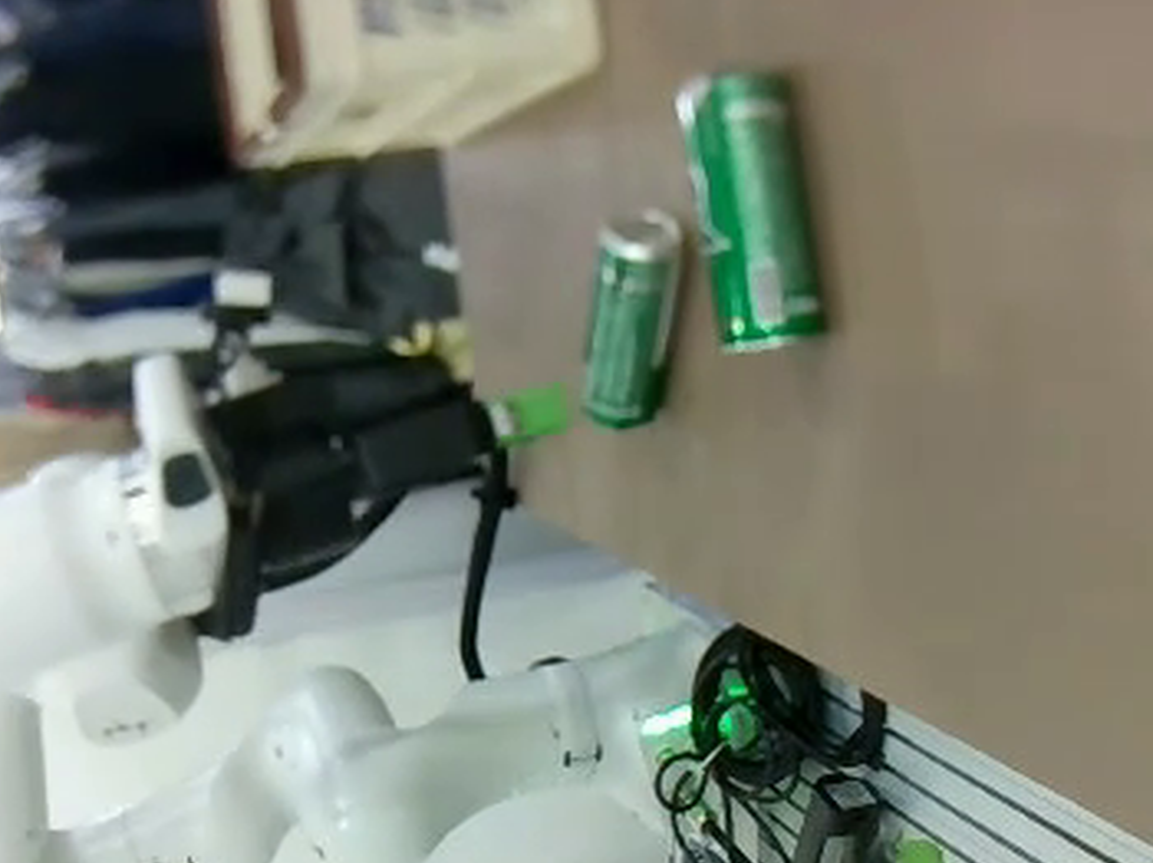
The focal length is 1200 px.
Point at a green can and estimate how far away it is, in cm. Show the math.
Pixel: (746, 176)
Opposite edges: (698, 218), (809, 201)
Span in pixels = √((809 − 698)² + (218 − 201)²) = 112 px
Real span ≈ 5.2 cm
Depth = focal length × real span ÷ span in pixels = 1200 × 5.2 ÷ 112 = 55.7 cm
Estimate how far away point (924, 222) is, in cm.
46.9
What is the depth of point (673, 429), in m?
0.743
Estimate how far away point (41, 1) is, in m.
1.466
